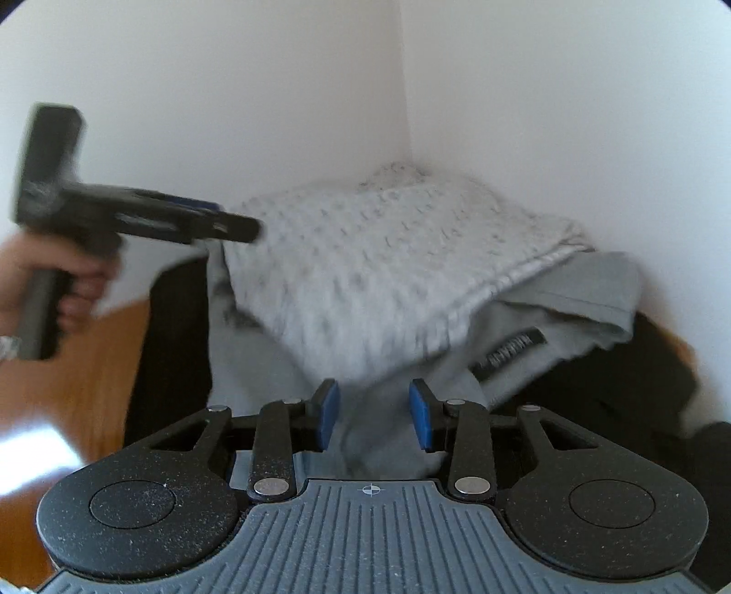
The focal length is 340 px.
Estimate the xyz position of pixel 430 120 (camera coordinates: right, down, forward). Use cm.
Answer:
(8.0, -25.5, 38.4)

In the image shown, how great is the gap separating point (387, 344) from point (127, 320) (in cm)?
32.9

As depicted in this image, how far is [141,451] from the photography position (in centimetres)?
6.2

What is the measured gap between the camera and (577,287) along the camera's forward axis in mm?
230

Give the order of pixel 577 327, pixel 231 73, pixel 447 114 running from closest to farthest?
pixel 577 327
pixel 231 73
pixel 447 114

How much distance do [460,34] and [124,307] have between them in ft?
1.715

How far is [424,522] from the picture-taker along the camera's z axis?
0.050 m

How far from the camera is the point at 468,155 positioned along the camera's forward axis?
0.356 m

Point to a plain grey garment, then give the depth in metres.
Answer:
(562,315), 0.225 metres

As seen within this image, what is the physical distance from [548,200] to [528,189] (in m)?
0.026

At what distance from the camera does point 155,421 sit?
205 mm

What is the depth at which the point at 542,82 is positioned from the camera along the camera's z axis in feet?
0.753

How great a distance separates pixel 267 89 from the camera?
310 millimetres

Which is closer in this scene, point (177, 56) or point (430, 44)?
point (177, 56)

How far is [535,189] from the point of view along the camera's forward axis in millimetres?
295

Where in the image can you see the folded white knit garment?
(378,270)

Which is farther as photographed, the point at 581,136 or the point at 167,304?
the point at 167,304

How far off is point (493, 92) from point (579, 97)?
4.06 inches

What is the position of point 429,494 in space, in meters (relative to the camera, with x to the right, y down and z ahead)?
(0.011, 0.032, 0.058)
